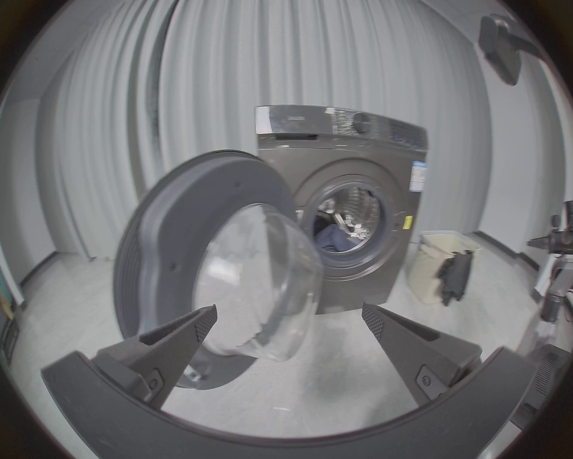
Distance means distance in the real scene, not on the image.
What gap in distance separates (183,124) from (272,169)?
94.4cm

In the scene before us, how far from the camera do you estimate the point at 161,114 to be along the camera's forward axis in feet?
2.192

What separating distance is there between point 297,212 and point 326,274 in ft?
0.926

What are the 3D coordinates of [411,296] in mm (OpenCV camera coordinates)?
(747, 405, 717)

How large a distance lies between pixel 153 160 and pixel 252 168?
106.0 centimetres

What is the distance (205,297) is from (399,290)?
1.037 meters

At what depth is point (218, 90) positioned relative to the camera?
2.252 feet

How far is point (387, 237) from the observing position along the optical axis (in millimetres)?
534

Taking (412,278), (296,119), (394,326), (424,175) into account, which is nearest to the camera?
(394,326)

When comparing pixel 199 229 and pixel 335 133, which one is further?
pixel 335 133

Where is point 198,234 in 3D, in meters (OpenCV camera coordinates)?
(-0.097, 0.006, 0.158)

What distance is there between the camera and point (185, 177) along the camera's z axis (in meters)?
0.143

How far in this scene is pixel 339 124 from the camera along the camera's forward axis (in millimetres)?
374

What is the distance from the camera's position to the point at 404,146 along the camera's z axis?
1.274 ft

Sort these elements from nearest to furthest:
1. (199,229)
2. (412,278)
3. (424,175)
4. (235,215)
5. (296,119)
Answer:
(199,229)
(235,215)
(296,119)
(424,175)
(412,278)

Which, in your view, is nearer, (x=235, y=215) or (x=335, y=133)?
(x=235, y=215)

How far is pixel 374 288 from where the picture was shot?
632mm

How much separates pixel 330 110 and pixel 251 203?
36.5cm

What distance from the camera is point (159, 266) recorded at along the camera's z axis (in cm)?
12.0

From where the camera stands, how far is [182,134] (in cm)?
78.2

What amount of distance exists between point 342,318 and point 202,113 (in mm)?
1401

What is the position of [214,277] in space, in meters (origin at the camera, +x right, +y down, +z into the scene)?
(-0.086, 0.059, 0.172)

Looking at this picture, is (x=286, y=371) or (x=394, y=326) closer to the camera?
(x=394, y=326)
